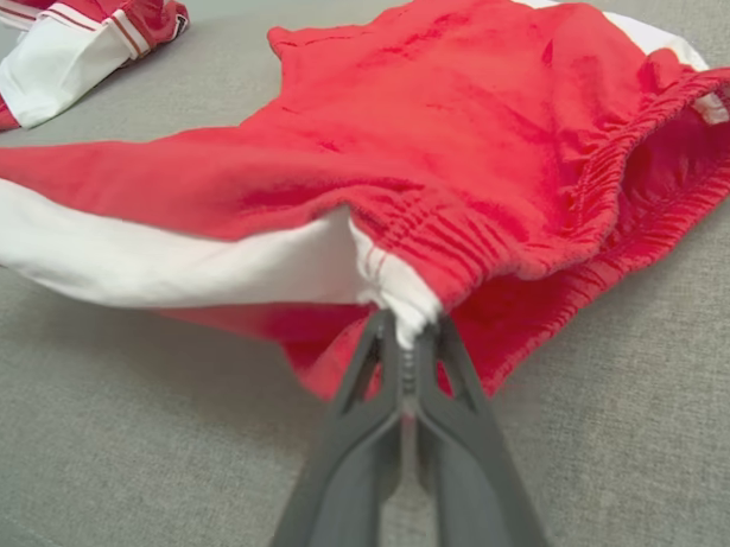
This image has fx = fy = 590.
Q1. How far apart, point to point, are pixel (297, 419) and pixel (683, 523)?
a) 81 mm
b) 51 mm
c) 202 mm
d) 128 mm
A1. d) 128 mm

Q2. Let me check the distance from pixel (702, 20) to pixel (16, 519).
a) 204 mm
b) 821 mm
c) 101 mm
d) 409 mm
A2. d) 409 mm

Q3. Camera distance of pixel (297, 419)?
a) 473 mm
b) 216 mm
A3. b) 216 mm

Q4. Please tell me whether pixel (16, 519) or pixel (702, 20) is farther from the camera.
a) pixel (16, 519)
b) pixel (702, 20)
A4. b) pixel (702, 20)

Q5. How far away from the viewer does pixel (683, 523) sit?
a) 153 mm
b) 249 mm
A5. a) 153 mm

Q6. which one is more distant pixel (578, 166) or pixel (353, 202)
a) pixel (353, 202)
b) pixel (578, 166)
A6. b) pixel (578, 166)

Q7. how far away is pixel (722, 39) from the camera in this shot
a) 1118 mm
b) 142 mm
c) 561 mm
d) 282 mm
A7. d) 282 mm

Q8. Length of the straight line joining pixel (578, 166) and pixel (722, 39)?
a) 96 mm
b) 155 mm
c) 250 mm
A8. b) 155 mm

